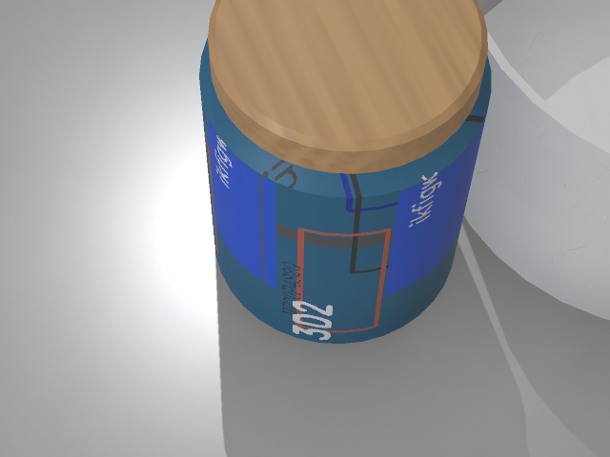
Q: At what distance from the camera does the jar seen at (341, 155) appear? Tell me briefly.
A: Somewhere near 357 mm.
Q: Find the distance between the spot at pixel (472, 447) and the camera. Tell me briefly.
A: Approximately 440 mm.
Q: Depth comparison between the spot at pixel (603, 77) and the spot at pixel (254, 247): which is farther? Answer in a sentence.
A: The spot at pixel (603, 77) sits farther back.
Q: Which is closer to the camera if you compare the spot at pixel (2, 56) and the spot at pixel (344, 179)? Answer in a sentence.
A: The spot at pixel (344, 179) is nearer the lens.
Q: The spot at pixel (240, 199) — depth? Tell me briefly.
A: About 395 mm from the camera.
Q: Estimate the distance between the camera and the spot at pixel (523, 211). Answer in a sentence.
A: It's roughly 440 mm from the lens.
Q: Please estimate how far the spot at pixel (603, 77) lies from the jar seen at (341, 155). Tell me briefly.
A: Somewhere around 188 mm.
